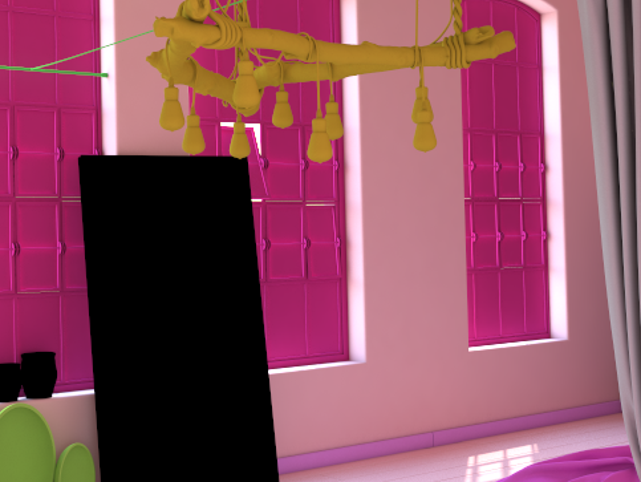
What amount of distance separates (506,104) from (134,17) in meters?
3.79

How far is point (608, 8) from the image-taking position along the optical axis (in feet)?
12.6

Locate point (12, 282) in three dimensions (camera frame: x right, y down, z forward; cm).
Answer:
(-190, 25, 730)

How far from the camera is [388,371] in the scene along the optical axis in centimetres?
894

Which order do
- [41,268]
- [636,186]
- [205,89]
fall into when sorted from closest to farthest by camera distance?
[636,186] → [205,89] → [41,268]

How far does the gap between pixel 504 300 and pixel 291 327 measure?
230 cm

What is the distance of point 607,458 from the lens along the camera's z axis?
5949mm

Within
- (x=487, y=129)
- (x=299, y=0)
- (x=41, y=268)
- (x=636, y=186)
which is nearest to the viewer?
(x=636, y=186)

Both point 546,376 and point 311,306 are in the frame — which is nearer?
point 311,306

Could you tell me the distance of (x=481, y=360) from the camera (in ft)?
31.4

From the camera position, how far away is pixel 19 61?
735cm

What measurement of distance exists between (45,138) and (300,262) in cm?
218

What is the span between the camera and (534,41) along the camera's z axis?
34.0 ft

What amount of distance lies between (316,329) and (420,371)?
94 centimetres

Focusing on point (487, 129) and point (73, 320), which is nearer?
point (73, 320)

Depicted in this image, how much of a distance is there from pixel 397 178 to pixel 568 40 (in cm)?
244

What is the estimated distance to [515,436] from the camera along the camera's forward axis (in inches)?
376

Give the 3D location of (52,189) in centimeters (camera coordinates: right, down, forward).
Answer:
(-170, -33, 748)

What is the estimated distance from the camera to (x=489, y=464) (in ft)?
27.7

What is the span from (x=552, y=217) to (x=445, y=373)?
6.39 ft

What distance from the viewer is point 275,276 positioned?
337 inches

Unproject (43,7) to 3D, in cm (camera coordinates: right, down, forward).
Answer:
(-176, -149, 746)
